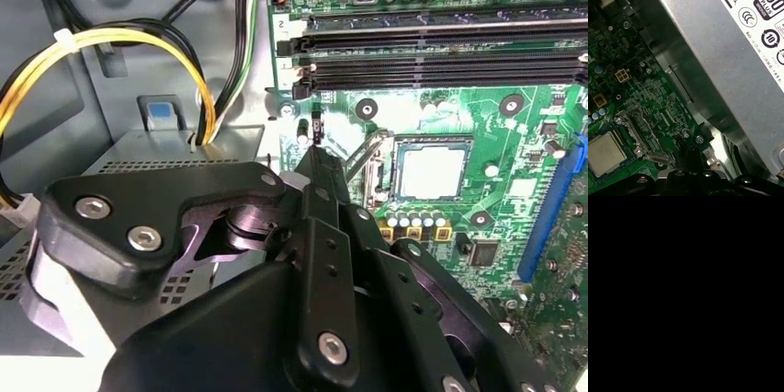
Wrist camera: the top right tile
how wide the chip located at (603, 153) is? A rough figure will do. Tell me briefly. I'd say 3 cm.
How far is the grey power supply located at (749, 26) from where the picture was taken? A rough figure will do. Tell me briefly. Roughly 8 cm from the viewpoint.
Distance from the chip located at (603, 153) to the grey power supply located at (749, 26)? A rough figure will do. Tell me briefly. About 18 cm, straight-line.
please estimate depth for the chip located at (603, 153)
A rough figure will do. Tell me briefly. 21 cm.
